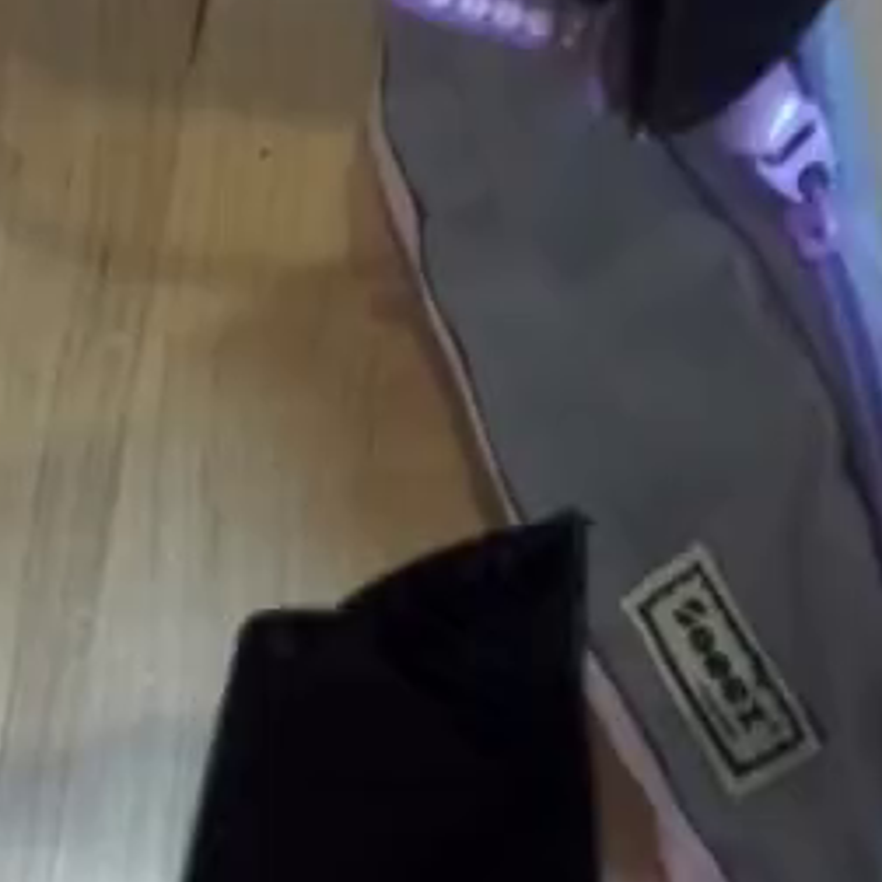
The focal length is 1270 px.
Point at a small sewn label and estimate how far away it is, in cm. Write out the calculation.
Pixel: (754, 729)
Opposite edges: (658, 569), (782, 776)
Span in the image = sqrt((782 - 658)^2 + (776 - 569)^2) = 241 px
Physical span: about 4.1 cm
Distance = focal length * physical span / span in the image = 1270 * 4.1 / 241 = 21.6 cm
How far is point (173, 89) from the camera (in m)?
0.297
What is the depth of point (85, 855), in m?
0.251
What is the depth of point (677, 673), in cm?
22.3
